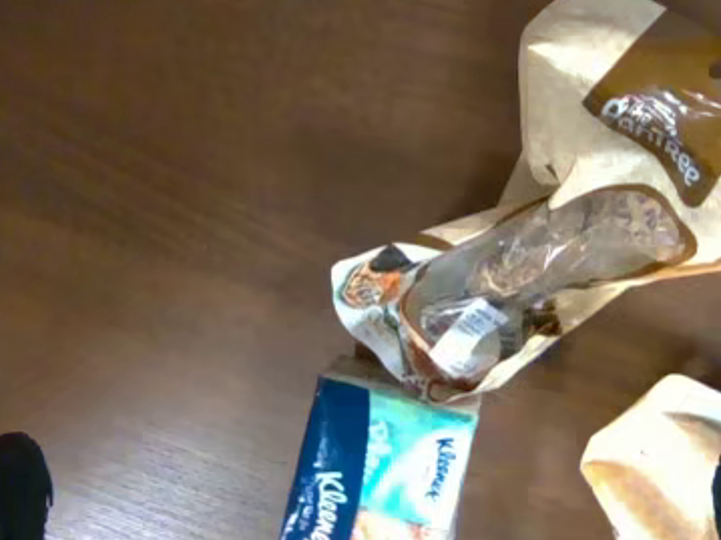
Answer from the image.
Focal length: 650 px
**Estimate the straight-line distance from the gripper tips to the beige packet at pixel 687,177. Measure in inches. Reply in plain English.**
My estimate: 9.1 inches.

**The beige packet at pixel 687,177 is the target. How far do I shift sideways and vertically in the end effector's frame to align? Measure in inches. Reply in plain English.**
Go 4.9 inches to the right and 1.1 inches down.

